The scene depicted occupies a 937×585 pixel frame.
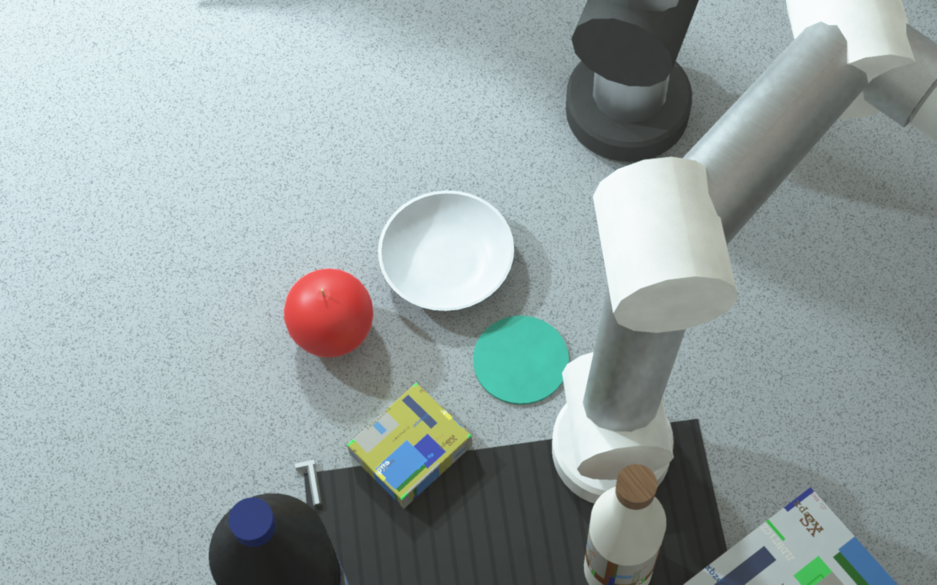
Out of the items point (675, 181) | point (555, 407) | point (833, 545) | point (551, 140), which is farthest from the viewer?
point (551, 140)

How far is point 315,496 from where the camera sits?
4.254ft

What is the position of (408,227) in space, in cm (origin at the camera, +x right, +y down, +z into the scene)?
(-5.9, -6.4, 141.1)

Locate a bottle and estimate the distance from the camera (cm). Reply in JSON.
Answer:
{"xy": [625, 531], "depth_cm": 110.6}

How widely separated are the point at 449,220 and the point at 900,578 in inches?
21.13

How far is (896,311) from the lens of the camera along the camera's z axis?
136.8cm

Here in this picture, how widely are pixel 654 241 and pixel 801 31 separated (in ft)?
0.841

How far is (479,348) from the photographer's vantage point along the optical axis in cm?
136.0

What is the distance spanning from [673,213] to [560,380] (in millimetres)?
442

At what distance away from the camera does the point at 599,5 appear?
4.204ft

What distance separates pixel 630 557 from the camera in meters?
1.128

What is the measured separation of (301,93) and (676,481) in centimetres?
56.3

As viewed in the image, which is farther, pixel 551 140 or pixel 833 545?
pixel 551 140

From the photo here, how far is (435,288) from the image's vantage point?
1390 mm

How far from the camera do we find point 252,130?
148.2 centimetres

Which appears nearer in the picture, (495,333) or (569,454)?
(569,454)

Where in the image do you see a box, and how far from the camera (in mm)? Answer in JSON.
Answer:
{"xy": [410, 445], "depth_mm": 1294}

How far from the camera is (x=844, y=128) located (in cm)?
146.0

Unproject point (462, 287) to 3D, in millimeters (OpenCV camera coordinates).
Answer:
(-6, -5, 1389)
